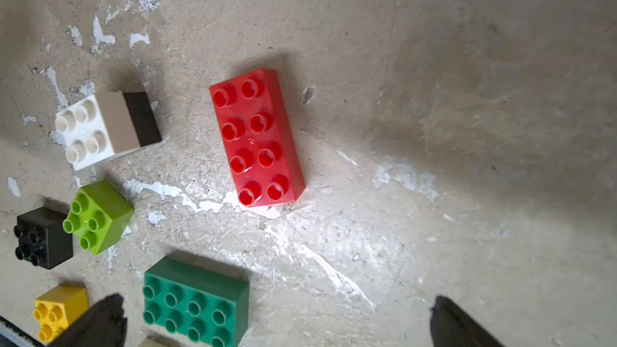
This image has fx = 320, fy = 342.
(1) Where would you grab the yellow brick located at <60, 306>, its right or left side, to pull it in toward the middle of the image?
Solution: Right
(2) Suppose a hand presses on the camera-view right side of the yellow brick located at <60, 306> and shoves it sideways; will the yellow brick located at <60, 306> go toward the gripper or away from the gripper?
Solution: Away from the gripper
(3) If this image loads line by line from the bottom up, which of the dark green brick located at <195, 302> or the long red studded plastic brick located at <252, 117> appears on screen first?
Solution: The dark green brick
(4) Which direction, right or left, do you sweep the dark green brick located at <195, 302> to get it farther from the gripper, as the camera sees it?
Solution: Left
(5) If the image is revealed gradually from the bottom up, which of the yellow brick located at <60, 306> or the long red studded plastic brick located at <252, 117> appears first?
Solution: The yellow brick
